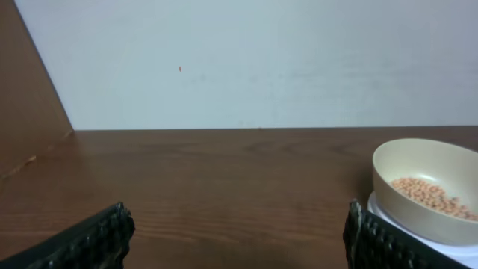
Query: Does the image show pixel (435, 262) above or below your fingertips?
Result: below
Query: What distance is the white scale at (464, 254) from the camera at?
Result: 28.6 cm
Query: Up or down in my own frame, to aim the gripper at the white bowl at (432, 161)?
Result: down
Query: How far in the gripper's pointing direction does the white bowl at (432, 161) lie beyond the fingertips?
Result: 25.0 cm
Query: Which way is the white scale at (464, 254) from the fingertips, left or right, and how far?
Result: right by 26.6 cm
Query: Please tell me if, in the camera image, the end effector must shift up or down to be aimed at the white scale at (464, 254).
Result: down
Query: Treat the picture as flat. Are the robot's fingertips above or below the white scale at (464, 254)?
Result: above
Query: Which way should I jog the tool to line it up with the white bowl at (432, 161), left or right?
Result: right
